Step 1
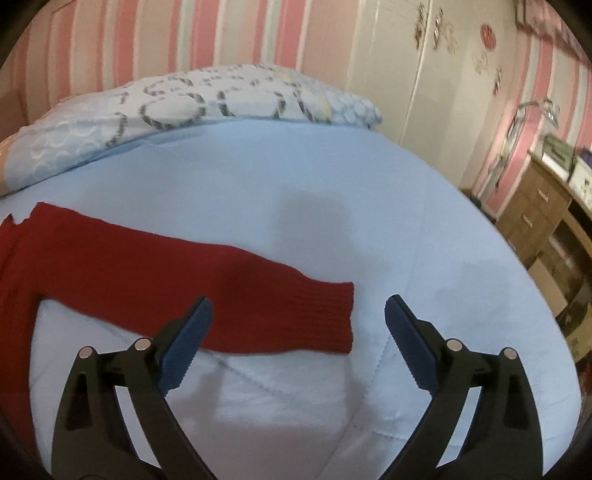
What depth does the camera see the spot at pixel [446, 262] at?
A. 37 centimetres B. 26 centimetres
B.
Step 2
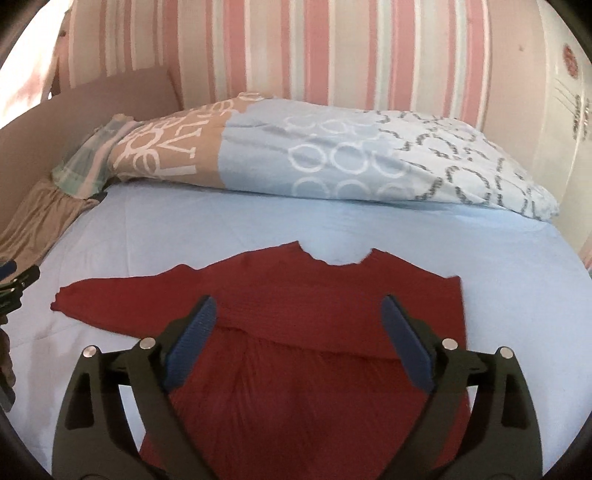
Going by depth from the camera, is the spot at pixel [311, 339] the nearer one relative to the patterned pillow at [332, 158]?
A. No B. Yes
B.
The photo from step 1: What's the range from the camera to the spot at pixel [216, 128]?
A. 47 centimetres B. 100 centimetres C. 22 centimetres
A.
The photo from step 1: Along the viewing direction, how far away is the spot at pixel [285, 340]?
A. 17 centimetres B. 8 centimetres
A.
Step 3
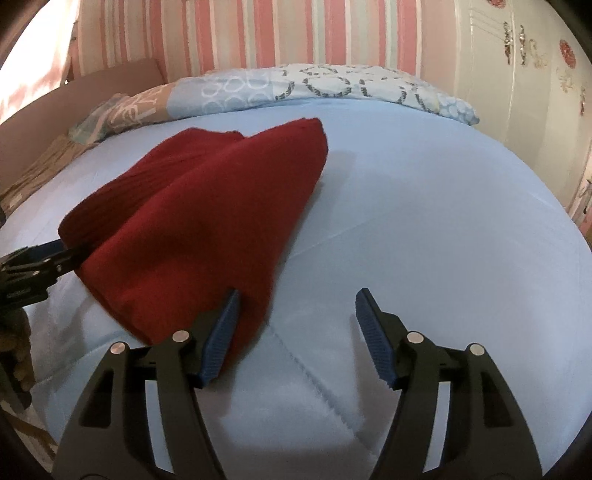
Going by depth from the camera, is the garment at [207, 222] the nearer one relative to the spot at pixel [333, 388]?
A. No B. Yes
A.
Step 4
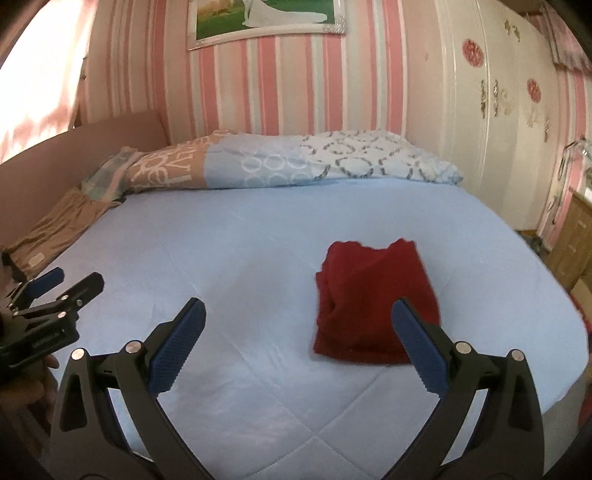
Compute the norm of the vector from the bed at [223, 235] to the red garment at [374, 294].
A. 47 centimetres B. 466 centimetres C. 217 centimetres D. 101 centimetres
A.
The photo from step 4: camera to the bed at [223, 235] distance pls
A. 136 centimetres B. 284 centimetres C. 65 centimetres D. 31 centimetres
C.
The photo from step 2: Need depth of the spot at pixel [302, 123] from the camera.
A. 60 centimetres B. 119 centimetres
A.
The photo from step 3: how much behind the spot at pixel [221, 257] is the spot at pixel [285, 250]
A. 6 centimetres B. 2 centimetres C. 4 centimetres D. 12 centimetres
A.
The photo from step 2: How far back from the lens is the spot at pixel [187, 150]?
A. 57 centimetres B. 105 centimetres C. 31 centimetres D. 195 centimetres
A.
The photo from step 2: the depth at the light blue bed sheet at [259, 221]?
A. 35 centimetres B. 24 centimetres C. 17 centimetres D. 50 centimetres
D.
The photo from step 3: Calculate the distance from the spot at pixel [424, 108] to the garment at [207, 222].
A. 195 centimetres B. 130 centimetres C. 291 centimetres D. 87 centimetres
D.
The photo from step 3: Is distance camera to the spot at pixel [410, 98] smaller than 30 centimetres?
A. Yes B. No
B.
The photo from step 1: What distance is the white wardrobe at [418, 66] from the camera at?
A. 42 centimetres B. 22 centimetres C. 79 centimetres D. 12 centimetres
C.
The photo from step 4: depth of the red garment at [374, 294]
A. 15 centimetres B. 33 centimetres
B.
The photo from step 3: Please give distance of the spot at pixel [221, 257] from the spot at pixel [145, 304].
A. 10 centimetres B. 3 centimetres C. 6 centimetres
C.
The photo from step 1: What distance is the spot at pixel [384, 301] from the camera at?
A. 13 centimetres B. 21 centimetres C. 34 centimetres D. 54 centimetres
B.
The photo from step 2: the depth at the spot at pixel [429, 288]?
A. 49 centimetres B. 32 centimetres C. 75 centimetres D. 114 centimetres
B.
